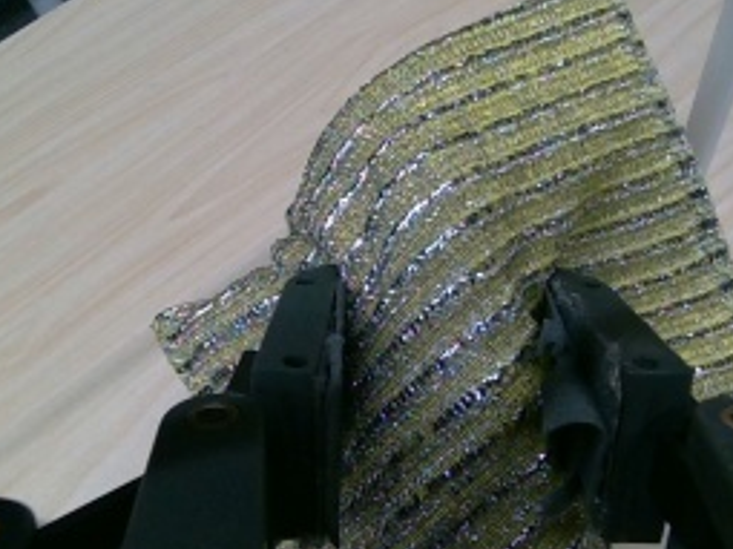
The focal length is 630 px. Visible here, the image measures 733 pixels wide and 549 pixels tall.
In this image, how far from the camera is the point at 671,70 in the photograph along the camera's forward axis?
0.225 m

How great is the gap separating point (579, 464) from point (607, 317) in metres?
0.020

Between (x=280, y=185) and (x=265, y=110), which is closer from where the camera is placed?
(x=280, y=185)

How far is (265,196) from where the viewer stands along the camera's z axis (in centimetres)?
23.8

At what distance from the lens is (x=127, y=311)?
0.746 ft

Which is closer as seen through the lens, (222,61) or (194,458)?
(194,458)

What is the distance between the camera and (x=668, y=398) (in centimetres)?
7.2

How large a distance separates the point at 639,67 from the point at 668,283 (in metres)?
0.039

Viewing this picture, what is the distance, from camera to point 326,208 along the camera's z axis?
0.367 feet

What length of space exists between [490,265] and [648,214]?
0.102ft

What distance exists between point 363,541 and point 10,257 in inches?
8.67

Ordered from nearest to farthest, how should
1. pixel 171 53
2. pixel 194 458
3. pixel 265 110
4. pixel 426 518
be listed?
pixel 194 458
pixel 426 518
pixel 265 110
pixel 171 53

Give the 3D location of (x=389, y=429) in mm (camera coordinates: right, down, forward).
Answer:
(3, 23, 92)

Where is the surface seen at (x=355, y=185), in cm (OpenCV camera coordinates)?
(-0.2, -1.5, 10.9)

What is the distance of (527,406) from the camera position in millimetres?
88

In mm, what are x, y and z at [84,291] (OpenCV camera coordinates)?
(-105, 7, 236)

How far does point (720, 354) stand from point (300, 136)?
7.30 inches

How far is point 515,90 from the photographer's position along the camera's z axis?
10.8 centimetres

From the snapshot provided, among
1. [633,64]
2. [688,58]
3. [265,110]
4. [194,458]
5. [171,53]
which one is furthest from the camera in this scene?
[171,53]

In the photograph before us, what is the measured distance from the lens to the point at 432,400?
0.090 meters

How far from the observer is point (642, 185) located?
4.09 inches

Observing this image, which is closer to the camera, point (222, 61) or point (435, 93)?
point (435, 93)

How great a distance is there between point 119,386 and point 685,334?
0.591 ft
